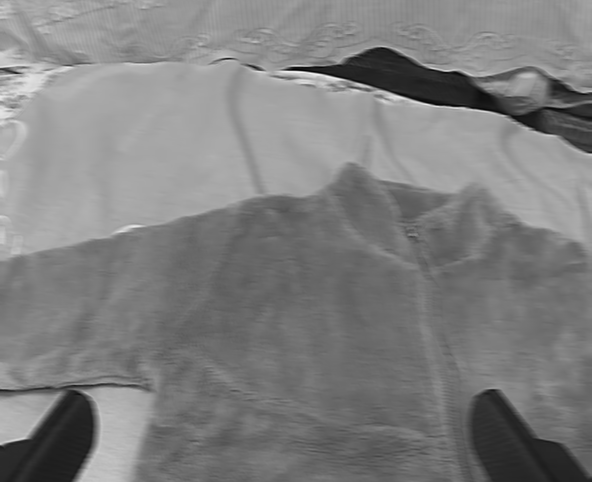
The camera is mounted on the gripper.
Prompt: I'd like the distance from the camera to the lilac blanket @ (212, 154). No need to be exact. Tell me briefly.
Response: About 42 cm.

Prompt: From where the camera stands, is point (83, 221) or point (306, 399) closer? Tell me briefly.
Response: Should be point (306, 399).

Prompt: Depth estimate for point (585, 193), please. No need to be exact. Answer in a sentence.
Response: That's 38 cm.

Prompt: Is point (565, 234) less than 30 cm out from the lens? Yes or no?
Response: no

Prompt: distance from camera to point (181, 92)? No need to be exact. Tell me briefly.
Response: Roughly 51 cm.

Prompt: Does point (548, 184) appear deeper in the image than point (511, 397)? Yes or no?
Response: yes

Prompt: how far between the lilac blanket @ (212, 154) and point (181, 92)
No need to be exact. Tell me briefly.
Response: About 14 cm, straight-line.

